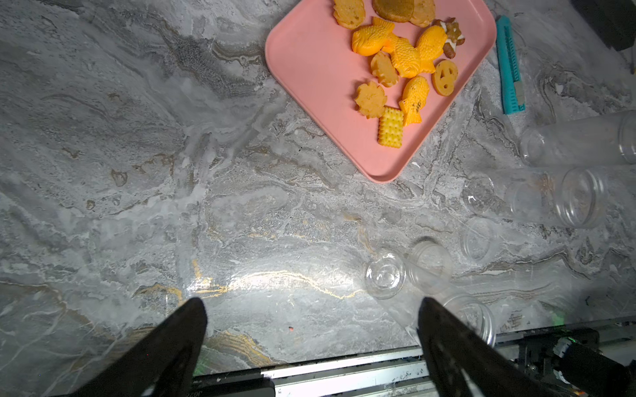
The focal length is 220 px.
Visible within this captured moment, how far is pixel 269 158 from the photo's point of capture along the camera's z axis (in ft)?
0.84

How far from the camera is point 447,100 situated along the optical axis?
0.32m

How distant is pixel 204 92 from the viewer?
0.24m

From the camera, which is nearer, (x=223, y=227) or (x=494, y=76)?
(x=223, y=227)

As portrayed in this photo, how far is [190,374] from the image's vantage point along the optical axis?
8.6 cm

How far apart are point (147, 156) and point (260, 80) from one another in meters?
0.14

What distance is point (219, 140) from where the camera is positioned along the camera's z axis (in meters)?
0.24

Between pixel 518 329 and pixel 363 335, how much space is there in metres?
0.29

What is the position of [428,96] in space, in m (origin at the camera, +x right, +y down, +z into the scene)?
(0.162, -0.120, 0.311)

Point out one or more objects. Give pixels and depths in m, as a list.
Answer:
- cookies (405, 55): 0.282 m
- tray (309, 76): 0.266 m

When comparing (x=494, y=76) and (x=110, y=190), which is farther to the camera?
(x=494, y=76)

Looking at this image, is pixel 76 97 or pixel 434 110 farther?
pixel 434 110

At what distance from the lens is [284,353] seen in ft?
0.86

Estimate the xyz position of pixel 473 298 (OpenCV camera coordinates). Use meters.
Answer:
(0.246, 0.159, 0.340)

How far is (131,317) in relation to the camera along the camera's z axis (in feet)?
0.73

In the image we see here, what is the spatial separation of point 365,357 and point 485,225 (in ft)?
0.84

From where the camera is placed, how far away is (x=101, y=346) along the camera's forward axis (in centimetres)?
21.6

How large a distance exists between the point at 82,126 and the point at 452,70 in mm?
441
